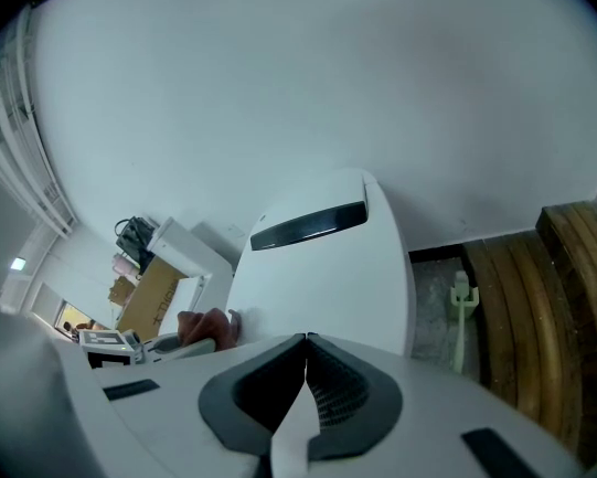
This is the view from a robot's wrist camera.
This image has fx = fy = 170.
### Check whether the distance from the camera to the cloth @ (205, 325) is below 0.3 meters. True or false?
True.

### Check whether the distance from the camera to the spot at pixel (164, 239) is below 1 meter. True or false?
True.

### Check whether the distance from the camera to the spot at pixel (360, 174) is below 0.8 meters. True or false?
True.

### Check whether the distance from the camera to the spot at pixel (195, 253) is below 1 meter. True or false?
True.

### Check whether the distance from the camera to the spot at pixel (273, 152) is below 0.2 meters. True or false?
False.

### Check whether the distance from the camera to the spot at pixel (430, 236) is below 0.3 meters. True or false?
False.

